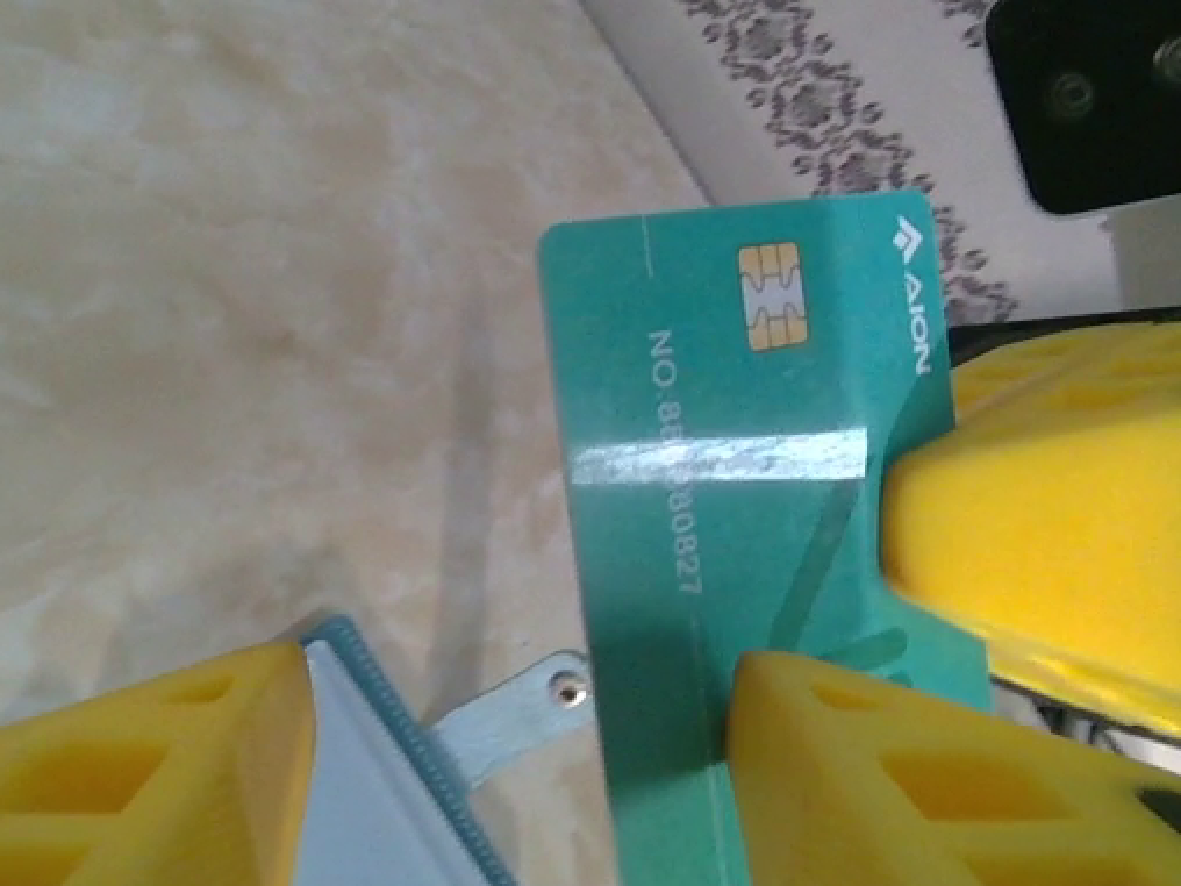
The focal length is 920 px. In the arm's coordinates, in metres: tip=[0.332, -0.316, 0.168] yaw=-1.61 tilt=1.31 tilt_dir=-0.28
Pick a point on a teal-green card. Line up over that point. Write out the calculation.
Teal-green card: pixel (749, 354)
Where the gripper would land: (522, 694)
Gap right in the image ≈ 0.003 m
Gap up in the image ≈ 0.027 m
Image right, in the arm's axes = (cos(yaw), sin(yaw)) = (cos(-1.61), sin(-1.61)) = (-0.039, -0.999)
Image up, in the arm's axes = (-sin(yaw), cos(yaw)) = (0.999, -0.039)
Move = gap right × image right + gap up × image up = 0.003 × (-0.039, -0.999) + 0.027 × (0.999, -0.039) = (0.027, -0.004) m
Target = tip + move = (0.332, -0.316) + (0.027, -0.004) = (0.359, -0.320) m
Distance to move = √(0.027² + (-0.004)²) = 0.027 m
Lined up before the move (within 0.02 m)? 0.027 ≥ 0.02, so no
